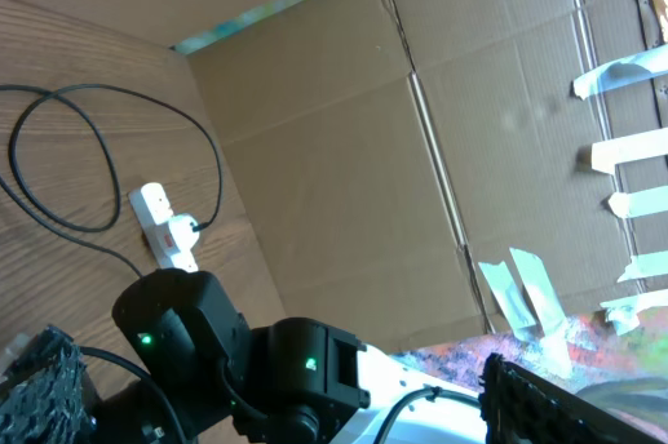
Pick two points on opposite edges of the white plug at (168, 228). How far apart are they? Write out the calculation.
Actual size ≈ 6.7 cm
Endpoints: (148, 238), (192, 217)
Size in the image = √((192 − 148)² + (238 − 217)²) = 49 px
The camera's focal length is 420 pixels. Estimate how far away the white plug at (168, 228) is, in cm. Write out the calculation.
Depth = focal length × actual size / size in the image = 420 × 6.7 / 49 = 57.4 cm
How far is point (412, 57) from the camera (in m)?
0.831
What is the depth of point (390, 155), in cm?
88.3
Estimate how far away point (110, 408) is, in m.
0.296
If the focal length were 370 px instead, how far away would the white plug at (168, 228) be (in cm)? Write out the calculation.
Depth = focal length × actual size / size in the image = 370 × 6.7 / 49 = 50.6 cm
